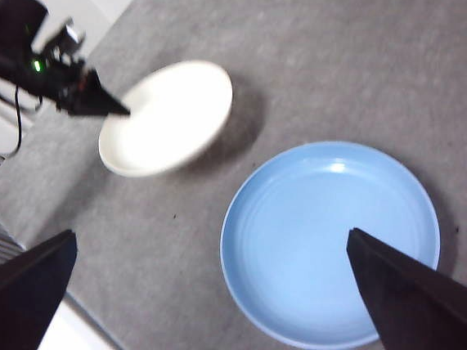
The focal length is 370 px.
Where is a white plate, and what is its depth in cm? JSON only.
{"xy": [168, 117], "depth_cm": 53.1}
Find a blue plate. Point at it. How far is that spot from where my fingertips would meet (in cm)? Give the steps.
Where the fingertips would meet: pixel (214, 241), depth: about 12.3 cm
Blue plate: pixel (328, 240), depth: about 35.6 cm
Ahead = object depth - fingertip depth = 35.6 - 12.3 = 23.3 cm
Right of the fingertips: about 11.1 cm
Down from the fingertips: about 5.5 cm
Straight-line distance = sqrt(ahead^2 + right^2 + down^2) = sqrt(23.3^2 + 11.1^2 + 5.5^2) = 26.4 cm
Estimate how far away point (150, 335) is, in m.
0.398
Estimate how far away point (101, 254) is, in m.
0.493
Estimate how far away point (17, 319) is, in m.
0.092
